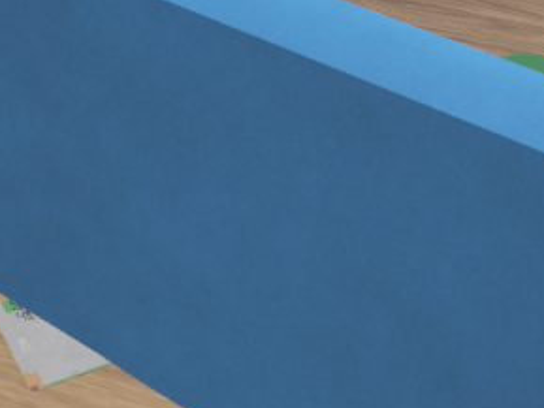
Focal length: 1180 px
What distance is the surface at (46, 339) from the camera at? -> 29.3 inches.
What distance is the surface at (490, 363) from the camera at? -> 11.2 inches.
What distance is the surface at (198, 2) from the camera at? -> 11.9 inches.
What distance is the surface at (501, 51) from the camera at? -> 102.1 inches.
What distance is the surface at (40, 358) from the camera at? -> 28.7 inches.
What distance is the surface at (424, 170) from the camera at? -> 10.7 inches.
